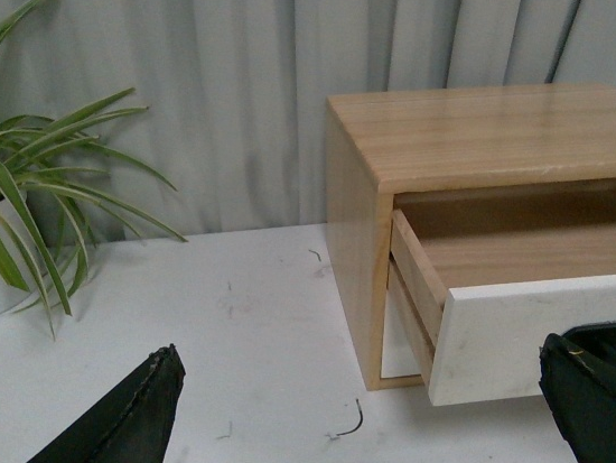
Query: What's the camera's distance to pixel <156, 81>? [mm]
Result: About 546 mm from the camera.
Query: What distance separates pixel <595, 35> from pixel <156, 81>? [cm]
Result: Around 53.9 cm, point to point.
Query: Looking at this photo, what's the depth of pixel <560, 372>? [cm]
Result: 9.2 cm or so.
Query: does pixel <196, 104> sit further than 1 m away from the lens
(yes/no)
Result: no
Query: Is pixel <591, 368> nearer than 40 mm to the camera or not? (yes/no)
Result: no
